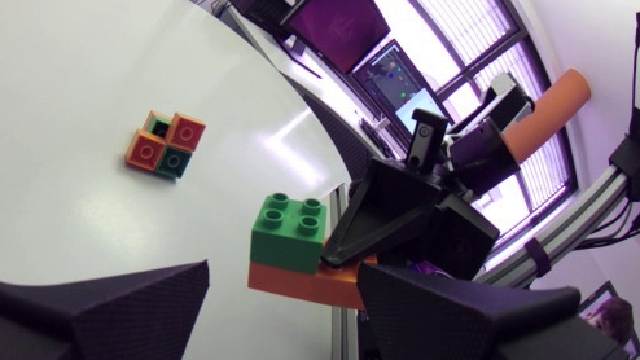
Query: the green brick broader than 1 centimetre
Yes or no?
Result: Yes.
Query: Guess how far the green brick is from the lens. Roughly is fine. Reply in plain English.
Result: From the lens, the green brick is about 13 centimetres away.
